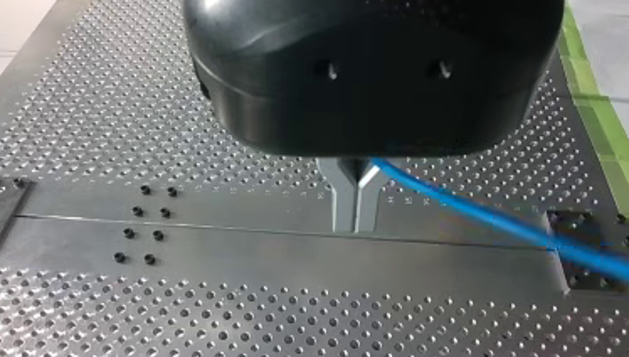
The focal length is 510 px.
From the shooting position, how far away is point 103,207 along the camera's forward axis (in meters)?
0.560

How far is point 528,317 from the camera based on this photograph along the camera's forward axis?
0.482 meters

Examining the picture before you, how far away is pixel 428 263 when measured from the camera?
0.519 metres

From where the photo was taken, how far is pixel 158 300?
488 millimetres

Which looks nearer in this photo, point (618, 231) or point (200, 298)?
point (200, 298)

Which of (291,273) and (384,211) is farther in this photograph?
(384,211)

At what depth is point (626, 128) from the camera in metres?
0.664

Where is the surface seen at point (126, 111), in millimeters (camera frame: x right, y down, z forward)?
(-242, -86, 667)

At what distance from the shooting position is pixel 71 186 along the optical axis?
0.580m

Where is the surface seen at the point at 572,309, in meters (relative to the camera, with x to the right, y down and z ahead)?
(0.248, 0.126, 0.489)

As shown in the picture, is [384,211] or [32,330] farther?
[384,211]

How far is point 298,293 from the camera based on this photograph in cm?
49.2

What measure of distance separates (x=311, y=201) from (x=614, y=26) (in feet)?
2.034

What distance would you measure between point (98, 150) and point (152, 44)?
22.4 cm

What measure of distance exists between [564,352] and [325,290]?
0.223 meters

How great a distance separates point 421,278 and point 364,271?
0.057 meters

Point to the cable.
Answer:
[478,213]

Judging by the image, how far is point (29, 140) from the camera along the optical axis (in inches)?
24.72
